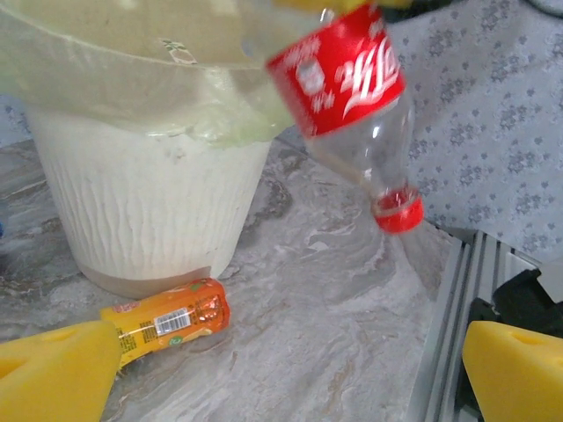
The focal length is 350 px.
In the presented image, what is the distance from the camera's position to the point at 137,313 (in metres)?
0.340

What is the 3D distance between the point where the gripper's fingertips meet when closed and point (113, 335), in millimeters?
48

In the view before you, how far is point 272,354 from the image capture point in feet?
1.336

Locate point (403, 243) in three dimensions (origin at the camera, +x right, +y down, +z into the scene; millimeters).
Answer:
(215, 58, 631)

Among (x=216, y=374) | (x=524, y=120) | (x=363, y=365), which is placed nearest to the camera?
(x=216, y=374)

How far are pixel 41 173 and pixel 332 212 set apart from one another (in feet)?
1.587

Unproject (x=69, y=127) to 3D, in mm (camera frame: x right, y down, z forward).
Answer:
(-160, -62, 252)

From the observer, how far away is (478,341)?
0.281ft

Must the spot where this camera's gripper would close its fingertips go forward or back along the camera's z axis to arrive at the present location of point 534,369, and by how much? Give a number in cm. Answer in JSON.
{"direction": "back", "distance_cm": 2.6}

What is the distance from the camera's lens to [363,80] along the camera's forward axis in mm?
156

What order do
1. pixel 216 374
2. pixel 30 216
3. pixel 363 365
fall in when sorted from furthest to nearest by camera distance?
pixel 30 216 > pixel 363 365 > pixel 216 374

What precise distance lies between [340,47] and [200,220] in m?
0.225

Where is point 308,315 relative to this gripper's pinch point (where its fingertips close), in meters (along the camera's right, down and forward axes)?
(0.029, 0.104, 0.369)

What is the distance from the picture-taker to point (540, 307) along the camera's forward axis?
1.262 ft

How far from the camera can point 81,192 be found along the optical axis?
30.3cm

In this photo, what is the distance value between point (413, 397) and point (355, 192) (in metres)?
0.397

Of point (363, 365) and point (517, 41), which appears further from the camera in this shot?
point (517, 41)

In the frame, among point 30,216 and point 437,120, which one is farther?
point 437,120

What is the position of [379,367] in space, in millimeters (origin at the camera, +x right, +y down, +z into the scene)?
(118, 196, 432)

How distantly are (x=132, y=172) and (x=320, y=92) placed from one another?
17.8 centimetres

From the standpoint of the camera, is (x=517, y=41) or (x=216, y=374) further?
(x=517, y=41)

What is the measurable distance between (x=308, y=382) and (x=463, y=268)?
38.9 centimetres

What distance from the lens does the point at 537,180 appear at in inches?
24.91

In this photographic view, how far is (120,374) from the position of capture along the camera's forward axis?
35.0 cm

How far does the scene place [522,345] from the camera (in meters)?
0.073

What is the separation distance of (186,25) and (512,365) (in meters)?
0.470

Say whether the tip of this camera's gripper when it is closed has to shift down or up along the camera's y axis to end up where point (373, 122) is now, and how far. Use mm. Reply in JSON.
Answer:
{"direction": "up", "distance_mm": 78}
